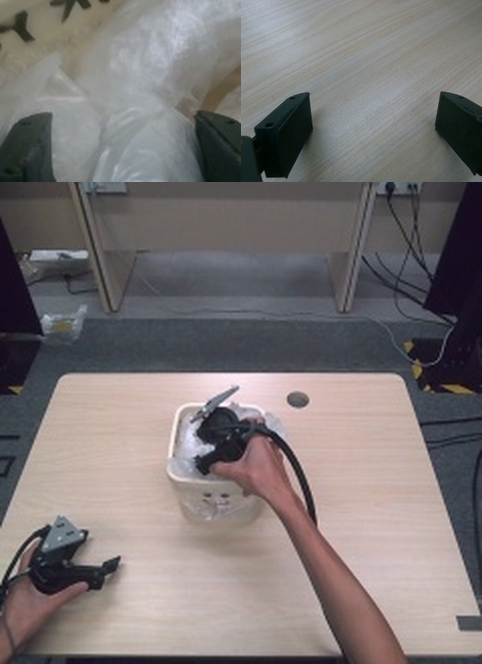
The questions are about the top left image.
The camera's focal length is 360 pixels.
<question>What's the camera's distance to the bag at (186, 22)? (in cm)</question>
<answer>9.9 cm</answer>
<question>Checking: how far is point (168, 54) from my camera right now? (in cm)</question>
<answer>9.7 cm</answer>
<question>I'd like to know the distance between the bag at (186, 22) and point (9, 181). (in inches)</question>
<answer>2.5 in</answer>
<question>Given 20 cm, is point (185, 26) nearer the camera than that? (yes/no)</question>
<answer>Yes</answer>
